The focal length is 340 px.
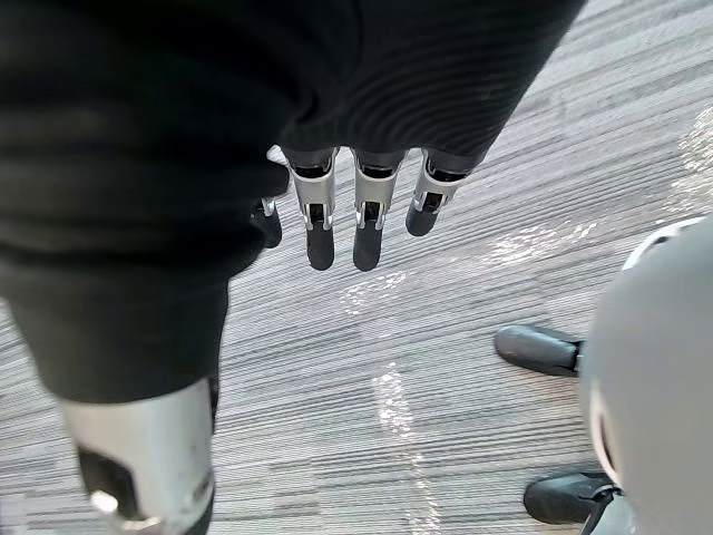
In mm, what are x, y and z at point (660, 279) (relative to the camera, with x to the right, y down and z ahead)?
(156, 0, 167)

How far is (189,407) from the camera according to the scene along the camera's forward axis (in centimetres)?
5.5

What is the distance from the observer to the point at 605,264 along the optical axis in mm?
481

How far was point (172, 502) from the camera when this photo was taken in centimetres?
5.8

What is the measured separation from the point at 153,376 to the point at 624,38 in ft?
2.449

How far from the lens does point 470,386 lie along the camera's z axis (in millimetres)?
529

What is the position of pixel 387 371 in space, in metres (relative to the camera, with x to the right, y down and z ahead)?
(0.069, 0.160, 0.583)

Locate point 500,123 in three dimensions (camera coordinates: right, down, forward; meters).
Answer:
(0.034, -0.035, 0.074)

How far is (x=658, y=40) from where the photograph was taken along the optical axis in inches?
19.12

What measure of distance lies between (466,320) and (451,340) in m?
0.040

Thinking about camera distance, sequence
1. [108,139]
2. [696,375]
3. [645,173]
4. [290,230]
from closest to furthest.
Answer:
1. [108,139]
2. [696,375]
3. [645,173]
4. [290,230]

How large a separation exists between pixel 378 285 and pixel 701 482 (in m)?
0.484

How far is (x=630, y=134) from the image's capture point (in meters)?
0.487

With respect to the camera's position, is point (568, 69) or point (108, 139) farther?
point (568, 69)

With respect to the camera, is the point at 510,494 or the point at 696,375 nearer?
the point at 696,375

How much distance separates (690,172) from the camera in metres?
0.456

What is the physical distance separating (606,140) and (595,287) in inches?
8.62

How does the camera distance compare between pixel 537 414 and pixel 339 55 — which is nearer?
pixel 339 55

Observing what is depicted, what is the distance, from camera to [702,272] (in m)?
0.148

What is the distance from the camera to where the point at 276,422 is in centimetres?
66.0

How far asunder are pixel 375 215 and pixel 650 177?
0.537 meters

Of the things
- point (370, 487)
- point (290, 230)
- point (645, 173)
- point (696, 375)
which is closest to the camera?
point (696, 375)

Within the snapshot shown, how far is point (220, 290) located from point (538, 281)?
551 millimetres
